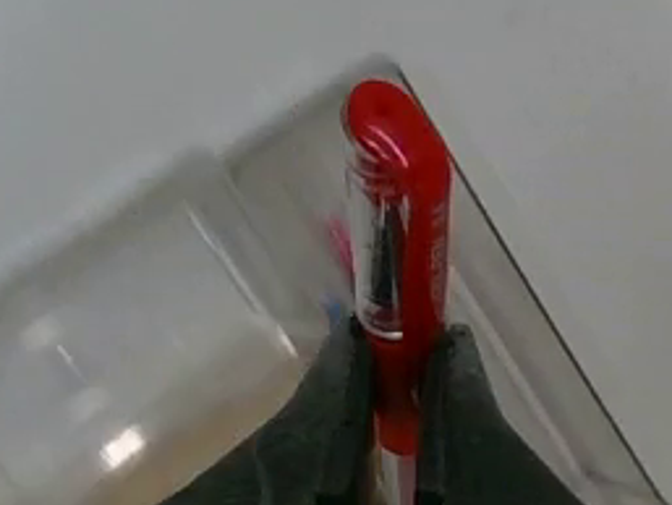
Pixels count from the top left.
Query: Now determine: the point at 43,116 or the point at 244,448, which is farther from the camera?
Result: point at 43,116
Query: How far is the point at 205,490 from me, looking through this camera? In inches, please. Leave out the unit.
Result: 3.5
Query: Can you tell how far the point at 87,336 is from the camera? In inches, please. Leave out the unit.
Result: 16.2
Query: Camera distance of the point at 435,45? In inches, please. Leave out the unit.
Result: 17.9
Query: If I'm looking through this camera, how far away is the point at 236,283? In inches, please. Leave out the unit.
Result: 16.9
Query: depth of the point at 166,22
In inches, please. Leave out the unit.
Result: 16.4
